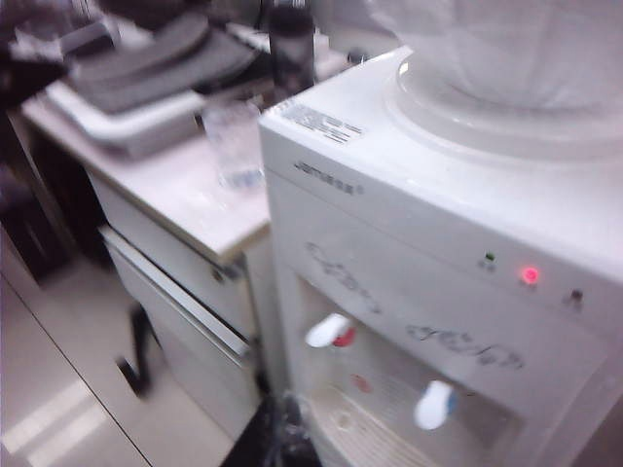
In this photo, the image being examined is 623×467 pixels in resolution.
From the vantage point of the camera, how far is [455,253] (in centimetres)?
27.2

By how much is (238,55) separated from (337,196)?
57.8 cm

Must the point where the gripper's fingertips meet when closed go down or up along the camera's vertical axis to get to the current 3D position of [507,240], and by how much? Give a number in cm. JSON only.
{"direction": "up", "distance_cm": 3.2}

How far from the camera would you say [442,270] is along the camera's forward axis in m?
0.286

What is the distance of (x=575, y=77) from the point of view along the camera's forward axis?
24.1 centimetres

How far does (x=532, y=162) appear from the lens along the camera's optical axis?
11.10 inches

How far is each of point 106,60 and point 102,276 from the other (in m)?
1.005

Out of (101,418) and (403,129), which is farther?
(101,418)

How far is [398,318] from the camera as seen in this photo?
343 mm

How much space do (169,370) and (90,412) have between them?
223 millimetres

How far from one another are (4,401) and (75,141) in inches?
36.56

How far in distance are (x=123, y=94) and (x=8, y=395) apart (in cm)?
103.6

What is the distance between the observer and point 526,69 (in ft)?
0.798

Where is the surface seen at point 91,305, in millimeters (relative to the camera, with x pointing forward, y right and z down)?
(1489, -756, 248)

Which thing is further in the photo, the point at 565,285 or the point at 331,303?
the point at 331,303

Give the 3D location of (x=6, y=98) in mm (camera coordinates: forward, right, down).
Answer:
(413, -290, -124)

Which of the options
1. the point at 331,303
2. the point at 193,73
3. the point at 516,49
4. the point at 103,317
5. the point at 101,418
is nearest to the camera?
the point at 516,49

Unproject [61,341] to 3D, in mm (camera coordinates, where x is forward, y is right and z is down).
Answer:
(1382, -793, 342)

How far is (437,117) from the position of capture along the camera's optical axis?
1.006 feet

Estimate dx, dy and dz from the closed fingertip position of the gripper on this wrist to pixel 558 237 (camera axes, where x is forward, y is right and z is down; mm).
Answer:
(138, 135, -34)

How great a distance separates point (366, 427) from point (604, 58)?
46.3 cm

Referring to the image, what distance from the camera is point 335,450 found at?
1.764 ft

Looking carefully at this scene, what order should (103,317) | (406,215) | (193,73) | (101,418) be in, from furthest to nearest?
(103,317), (101,418), (193,73), (406,215)

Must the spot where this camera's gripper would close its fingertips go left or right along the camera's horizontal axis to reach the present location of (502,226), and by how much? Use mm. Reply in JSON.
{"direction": "right", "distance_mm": 112}

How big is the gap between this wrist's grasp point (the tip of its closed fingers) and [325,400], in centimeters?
50.5

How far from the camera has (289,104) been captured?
1.181ft

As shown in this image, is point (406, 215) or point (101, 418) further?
point (101, 418)
